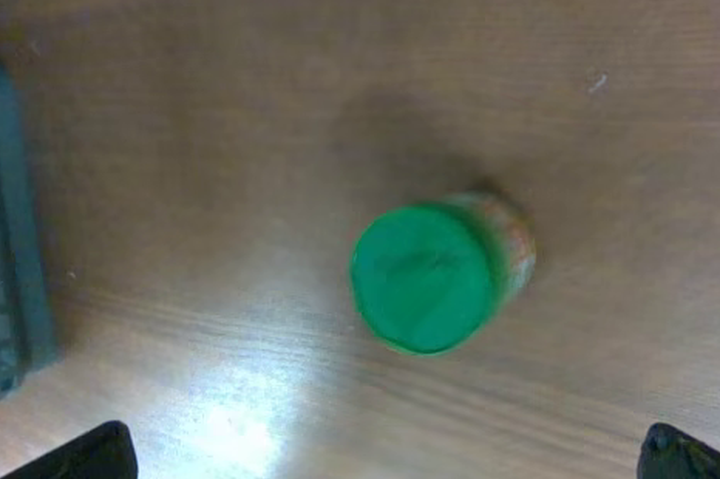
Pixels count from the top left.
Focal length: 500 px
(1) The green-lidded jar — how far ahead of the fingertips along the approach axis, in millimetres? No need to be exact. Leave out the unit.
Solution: 117
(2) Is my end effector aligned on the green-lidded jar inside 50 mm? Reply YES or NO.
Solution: YES
